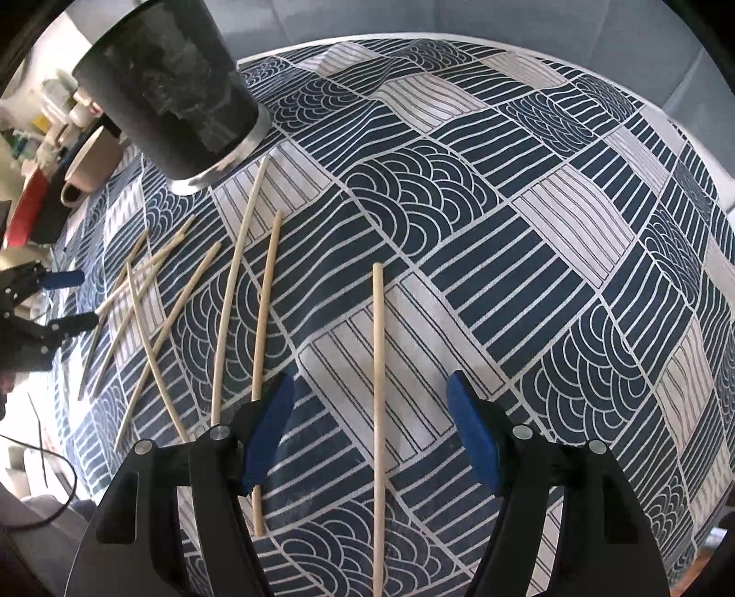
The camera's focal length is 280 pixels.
### Estimate depth: the surface at (312, 367). (in cm) Digits only.
13.6

### In terms of depth, which comes first from the camera: the surface at (538, 192) or the surface at (589, 310)?
surface at (589, 310)

### Quick one: the surface at (185, 263) or the surface at (572, 298), which is farther out from the camera?
surface at (185, 263)

### What depth would a depth sensor at the camera report for the surface at (506, 329)? (in cm) Digits only.
12.6

### So how far is the surface at (506, 329) from the surface at (589, 310)? (in cm) Digits only.
5.5

### Estimate the real-world distance between the surface at (513, 89) and the surface at (185, 263). (in cm) Digits only.
31.5

